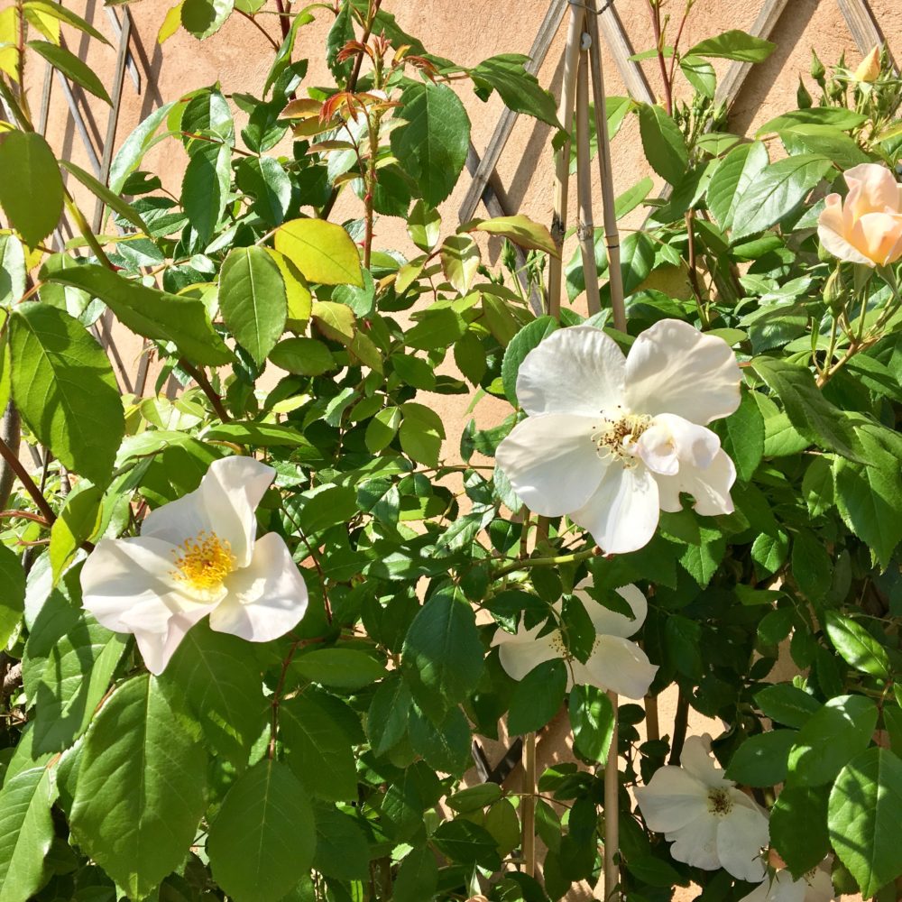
What is the distance between the camera and the small white flower near column 623, row 429 (centimetres)? Reply in plain English.
Estimated at 53.4 cm.
What is the distance between the camera and the bamboo stake near column 584, row 183 (centimetres)? Reply in plain English.
Estimated at 65.1 cm.
What is the distance between the camera and the green leaf near column 151, row 312 (centimetres)? Reply in plain English.
Estimated at 51.9 cm.
What is the distance between the camera and pixel column 710, row 288 (centimetres)? Reply in plain English.
Estimated at 87.0 cm.
What is the distance between the camera and the curled white petal near column 682, row 373 (centimetres)? Reply in plain English.
Estimated at 51.7 cm.
What is the distance between the camera and the white petal near column 216, row 507 (centimetres)? Reply in plain English.
Estimated at 53.3 cm.
Which is closer to where the photo was taken from, the yellowish-green leaf near column 320, row 252 or pixel column 124, row 775? Reply in plain English.
Pixel column 124, row 775 sits closer.
